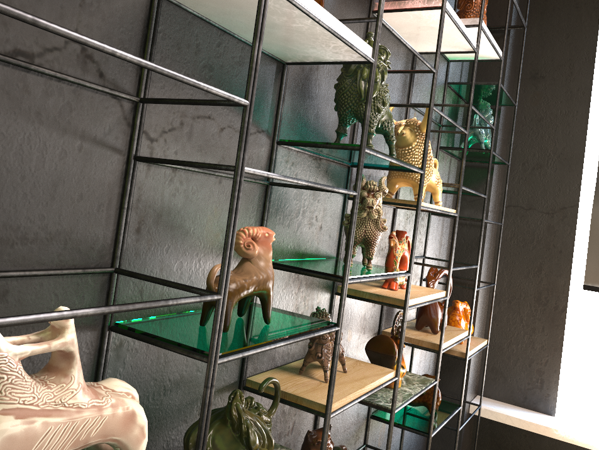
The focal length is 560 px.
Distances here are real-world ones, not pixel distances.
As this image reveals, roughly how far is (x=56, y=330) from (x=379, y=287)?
1.43m

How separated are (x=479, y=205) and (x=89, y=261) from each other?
2.60 meters

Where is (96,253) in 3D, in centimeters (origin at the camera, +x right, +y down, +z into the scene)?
(-38, 5, 106)

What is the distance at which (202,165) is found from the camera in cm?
101

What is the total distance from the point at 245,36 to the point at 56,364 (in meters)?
0.84

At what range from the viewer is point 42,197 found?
945 mm

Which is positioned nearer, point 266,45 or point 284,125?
point 266,45

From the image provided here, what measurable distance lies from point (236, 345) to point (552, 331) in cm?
275

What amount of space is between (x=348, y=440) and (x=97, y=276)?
152 centimetres

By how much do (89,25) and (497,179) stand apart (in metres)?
2.79

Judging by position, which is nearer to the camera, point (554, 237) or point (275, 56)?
point (275, 56)

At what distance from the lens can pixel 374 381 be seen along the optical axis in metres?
1.69

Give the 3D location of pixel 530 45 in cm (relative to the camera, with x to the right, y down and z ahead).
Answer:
(143, -111, 337)

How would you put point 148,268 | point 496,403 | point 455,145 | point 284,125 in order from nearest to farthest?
point 148,268
point 284,125
point 455,145
point 496,403

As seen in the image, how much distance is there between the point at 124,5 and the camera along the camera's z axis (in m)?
1.03

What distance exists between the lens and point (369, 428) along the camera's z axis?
2.43 meters

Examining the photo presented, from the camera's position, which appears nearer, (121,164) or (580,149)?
(121,164)

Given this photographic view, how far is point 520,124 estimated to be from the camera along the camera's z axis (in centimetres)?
339

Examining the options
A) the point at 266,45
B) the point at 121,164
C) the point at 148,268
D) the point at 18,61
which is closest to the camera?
the point at 18,61

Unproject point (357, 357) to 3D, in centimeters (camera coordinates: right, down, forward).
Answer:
(23, 52, 224)

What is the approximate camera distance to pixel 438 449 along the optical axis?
3.29 metres

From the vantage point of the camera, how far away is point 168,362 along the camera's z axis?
50.5 inches

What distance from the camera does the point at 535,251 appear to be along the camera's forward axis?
3332mm
